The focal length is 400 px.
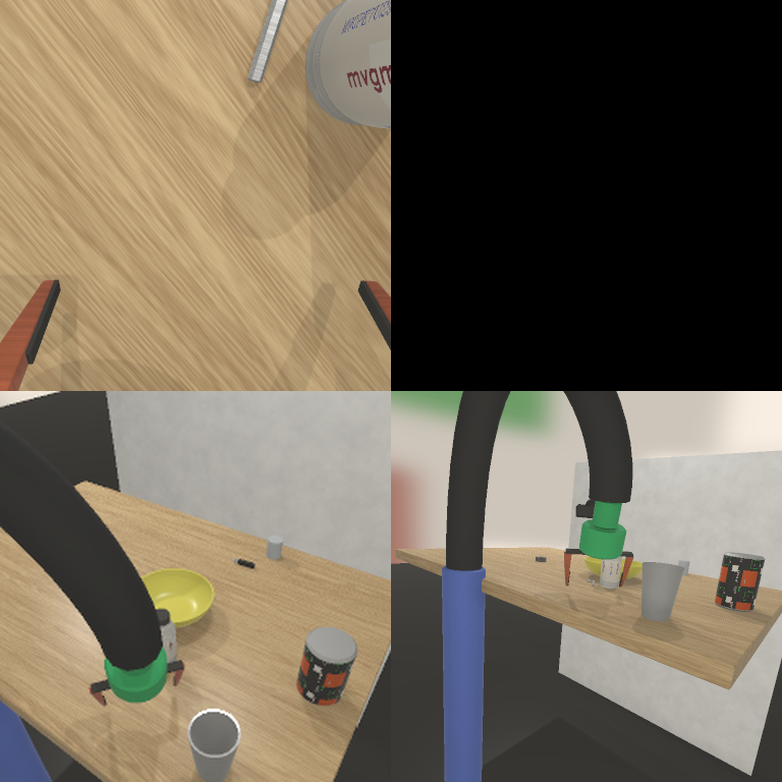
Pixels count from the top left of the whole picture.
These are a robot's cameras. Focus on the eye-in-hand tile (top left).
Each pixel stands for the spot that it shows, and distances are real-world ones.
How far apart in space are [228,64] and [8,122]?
8.4 cm

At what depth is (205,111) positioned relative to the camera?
148mm

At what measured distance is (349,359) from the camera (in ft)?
0.58

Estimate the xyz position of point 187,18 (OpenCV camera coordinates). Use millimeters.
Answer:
(-3, -62, 141)

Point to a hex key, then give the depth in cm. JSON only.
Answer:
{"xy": [267, 41], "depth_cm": 14.0}

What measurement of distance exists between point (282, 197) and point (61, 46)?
0.328 feet

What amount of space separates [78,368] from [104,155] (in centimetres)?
9.4

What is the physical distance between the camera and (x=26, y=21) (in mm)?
138

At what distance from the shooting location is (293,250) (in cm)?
16.3

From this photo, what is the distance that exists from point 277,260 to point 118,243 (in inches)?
2.54

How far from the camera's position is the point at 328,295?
0.552 ft

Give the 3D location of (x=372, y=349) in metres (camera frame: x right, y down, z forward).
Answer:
(0.075, 0.066, 0.175)

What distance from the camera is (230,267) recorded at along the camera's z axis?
163mm

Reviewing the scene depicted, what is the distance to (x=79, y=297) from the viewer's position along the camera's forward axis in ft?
0.53

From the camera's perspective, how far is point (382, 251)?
16.5 centimetres
